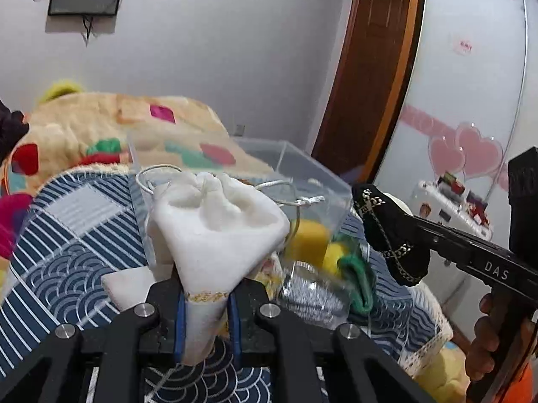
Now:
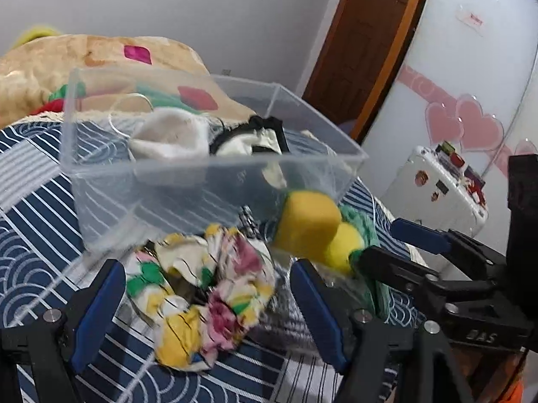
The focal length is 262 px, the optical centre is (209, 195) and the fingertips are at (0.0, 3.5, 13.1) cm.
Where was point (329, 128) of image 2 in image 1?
[328, 176]
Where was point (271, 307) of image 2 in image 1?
[282, 293]
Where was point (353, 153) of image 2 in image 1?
[346, 192]
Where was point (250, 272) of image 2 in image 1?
[266, 268]
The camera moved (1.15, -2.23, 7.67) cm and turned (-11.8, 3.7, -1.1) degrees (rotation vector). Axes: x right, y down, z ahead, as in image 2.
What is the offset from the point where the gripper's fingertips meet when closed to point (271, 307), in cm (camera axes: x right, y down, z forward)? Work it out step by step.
In image 1: (282, 293)
Lens distortion: large, but it mostly cancels out here
Without the rotation = (282, 293) rotated by (11.8, -3.7, 1.1) degrees = (259, 235)
Parallax in y = 235 - 307 = -72 px
Pixels from centre = 235 - 195 = 40 px
Depth = (focal length * move down - pixels from centre * move ahead) / parallax = (262 * (-2.23) - 40 * 7.67) / (-72) = (-584.26 - 306.8) / (-72) = -891.06 / (-72) = 12.4 cm
Right of the camera ~ 3.3 cm
Down from the camera ~ 5.8 cm
From the fingertips = (right, down, depth) - fingertips = (3.3, 5.8, 12.4) - (0.0, 3.5, 13.1) = (3.3, 2.3, -0.7) cm
Between the fingers? no
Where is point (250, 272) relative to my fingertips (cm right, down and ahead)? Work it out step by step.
In image 1: (266, 268)
Lens distortion: small
Without the rotation = (266, 268) rotated by (11.8, -3.7, 1.1) degrees = (246, 213)
Parallax in y = 213 - 272 = -59 px
Pixels from centre = 213 - 195 = 18 px
Depth = (focal length * move down - pixels from centre * move ahead) / parallax = (262 * (-2.23) - 18 * 7.67) / (-59) = (-584.26 - 138.06) / (-59) = -722.32 / (-59) = 12.2 cm
Right of the camera = (x - centre x) * depth / focal length = (250 - 209) * 12.2 / 262 = 1.9 cm
Down from the camera = (y - centre y) * depth / focal length = (272 - 195) * 12.2 / 262 = 3.6 cm
From the fingertips = (right, down, depth) - fingertips = (1.9, 3.6, 12.2) - (0.0, 3.5, 13.1) = (1.9, 0.1, -0.9) cm
Between the fingers? maybe
